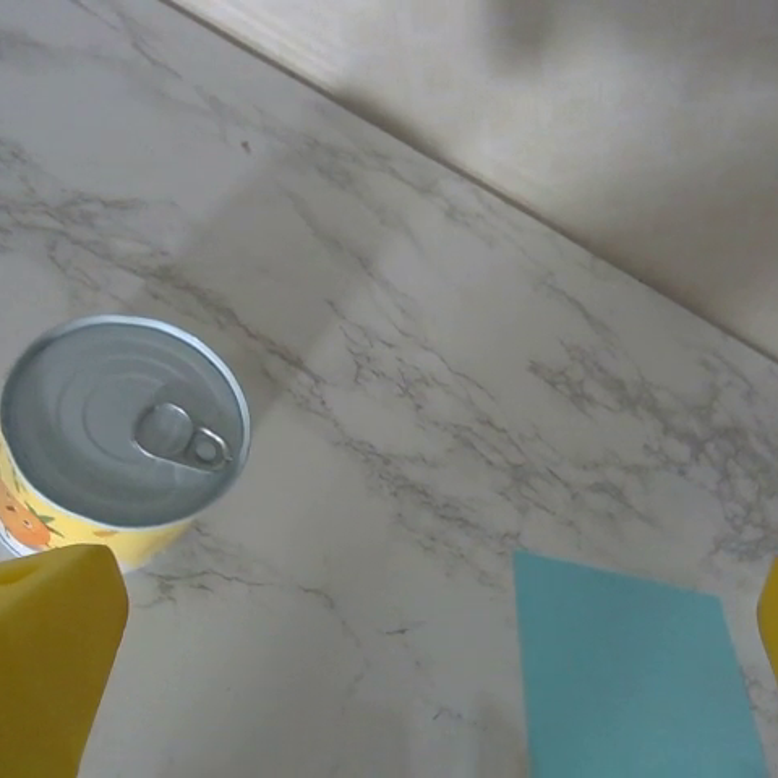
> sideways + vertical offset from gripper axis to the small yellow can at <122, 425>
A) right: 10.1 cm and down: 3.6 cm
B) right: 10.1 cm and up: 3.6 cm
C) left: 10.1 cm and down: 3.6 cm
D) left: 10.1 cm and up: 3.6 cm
C)
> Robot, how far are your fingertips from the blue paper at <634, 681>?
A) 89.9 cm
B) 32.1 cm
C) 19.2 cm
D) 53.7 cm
B)
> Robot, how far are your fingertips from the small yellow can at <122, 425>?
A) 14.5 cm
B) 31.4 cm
A)
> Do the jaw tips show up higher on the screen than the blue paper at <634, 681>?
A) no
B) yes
B)
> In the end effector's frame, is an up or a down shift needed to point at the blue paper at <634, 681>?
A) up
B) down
B)
